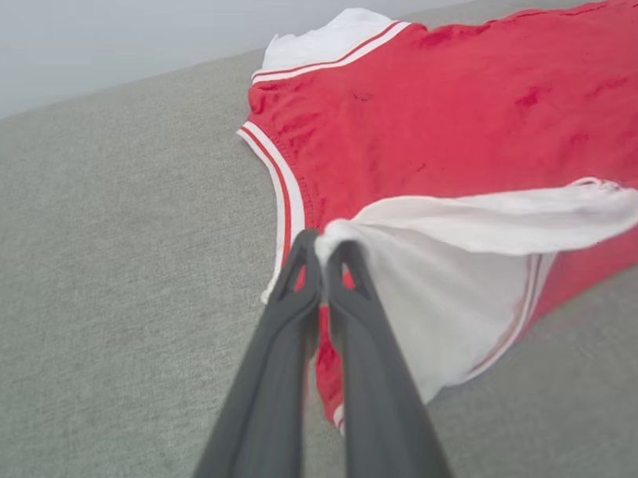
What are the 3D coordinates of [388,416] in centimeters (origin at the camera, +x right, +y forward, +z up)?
(1.1, 6.0, -2.7)

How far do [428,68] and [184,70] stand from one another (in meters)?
0.25

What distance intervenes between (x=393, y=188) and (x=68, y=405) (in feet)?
0.68

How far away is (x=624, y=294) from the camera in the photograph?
188 millimetres

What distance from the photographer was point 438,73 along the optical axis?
1.030 ft

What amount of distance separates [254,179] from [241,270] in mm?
73

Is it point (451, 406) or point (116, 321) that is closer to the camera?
point (451, 406)

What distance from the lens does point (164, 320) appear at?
0.701 ft

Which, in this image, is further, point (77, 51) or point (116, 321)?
point (77, 51)

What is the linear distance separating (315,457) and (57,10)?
2.021 feet

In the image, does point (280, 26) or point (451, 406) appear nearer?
point (451, 406)

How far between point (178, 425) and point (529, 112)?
29.4 centimetres

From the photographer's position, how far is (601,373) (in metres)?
0.17

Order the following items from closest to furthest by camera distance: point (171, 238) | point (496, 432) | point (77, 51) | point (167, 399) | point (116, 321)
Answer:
1. point (496, 432)
2. point (167, 399)
3. point (116, 321)
4. point (171, 238)
5. point (77, 51)

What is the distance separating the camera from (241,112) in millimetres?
323

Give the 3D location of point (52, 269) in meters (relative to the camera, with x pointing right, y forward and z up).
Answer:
(-0.165, 0.248, -0.018)

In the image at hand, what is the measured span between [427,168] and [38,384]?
0.812ft

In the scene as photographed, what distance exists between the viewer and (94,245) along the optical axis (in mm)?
253

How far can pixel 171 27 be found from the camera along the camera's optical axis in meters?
0.54

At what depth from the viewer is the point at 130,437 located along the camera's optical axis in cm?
18.4

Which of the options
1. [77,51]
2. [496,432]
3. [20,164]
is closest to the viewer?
[496,432]

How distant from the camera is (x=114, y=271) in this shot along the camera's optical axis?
0.24m

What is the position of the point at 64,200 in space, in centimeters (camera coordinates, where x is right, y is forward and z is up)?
(-18.5, 28.7, 2.8)
